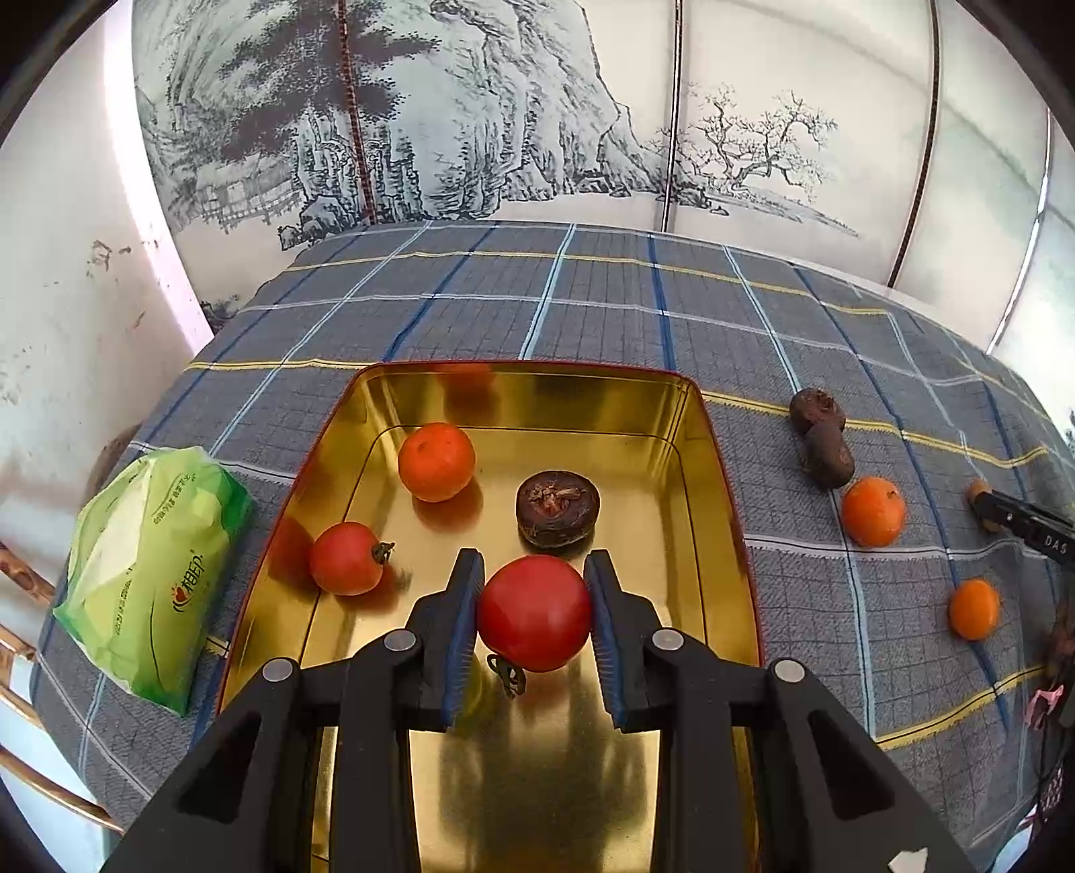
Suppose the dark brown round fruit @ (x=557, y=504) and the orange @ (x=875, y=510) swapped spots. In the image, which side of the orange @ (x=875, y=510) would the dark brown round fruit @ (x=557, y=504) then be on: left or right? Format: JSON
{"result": "right"}
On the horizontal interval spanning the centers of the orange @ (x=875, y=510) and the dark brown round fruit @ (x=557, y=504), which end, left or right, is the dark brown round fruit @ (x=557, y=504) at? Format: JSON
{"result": "left"}
